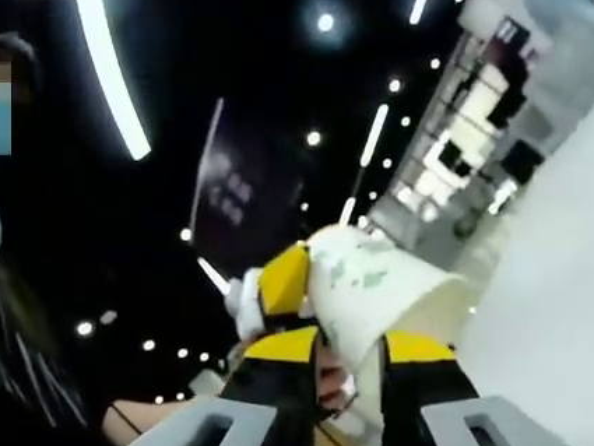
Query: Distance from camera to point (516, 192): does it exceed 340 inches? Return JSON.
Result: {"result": false}
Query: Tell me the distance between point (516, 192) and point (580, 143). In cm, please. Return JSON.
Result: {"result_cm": 430.9}
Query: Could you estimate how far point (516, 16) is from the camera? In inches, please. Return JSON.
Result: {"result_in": 105.3}
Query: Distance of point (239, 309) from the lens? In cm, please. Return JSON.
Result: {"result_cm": 27.8}
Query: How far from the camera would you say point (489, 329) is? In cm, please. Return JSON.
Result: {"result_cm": 51.2}
